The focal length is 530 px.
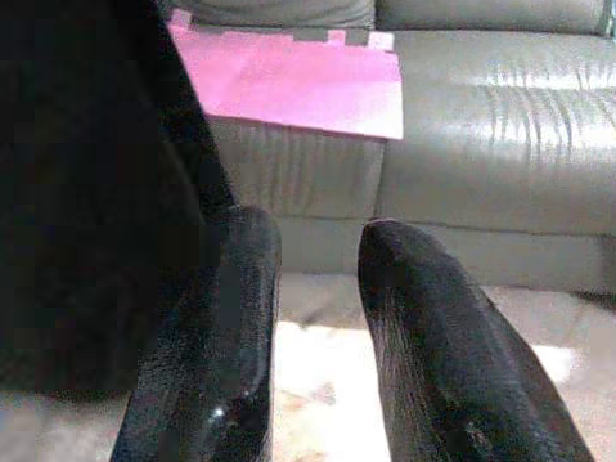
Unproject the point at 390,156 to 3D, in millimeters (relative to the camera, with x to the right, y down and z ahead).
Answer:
(135, -123, 858)

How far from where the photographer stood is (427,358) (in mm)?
64

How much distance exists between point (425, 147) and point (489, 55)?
357mm

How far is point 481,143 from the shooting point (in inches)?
33.24

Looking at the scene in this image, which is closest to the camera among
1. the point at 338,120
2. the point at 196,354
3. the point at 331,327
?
the point at 196,354

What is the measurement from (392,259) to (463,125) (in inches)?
32.66

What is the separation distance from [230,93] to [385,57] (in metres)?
0.345

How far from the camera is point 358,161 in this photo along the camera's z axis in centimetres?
85.5

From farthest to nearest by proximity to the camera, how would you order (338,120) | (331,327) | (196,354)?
(331,327) → (338,120) → (196,354)

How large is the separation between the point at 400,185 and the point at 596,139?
319mm

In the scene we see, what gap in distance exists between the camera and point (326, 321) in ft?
3.467

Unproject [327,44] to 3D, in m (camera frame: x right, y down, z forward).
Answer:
(0.040, -0.394, 1.078)

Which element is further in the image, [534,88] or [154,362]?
[534,88]

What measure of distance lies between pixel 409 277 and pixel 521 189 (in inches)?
33.81

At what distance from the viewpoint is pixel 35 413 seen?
0.906m

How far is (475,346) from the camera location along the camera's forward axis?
63 mm

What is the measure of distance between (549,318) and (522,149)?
397 millimetres

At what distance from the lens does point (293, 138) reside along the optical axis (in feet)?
2.726

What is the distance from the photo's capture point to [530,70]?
3.307ft

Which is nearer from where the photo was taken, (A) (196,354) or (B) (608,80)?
(A) (196,354)

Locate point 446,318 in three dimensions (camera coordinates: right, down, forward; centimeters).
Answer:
(1.7, 1.1, 6.7)

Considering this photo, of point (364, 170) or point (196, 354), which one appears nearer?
point (196, 354)

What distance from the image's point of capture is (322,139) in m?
0.829
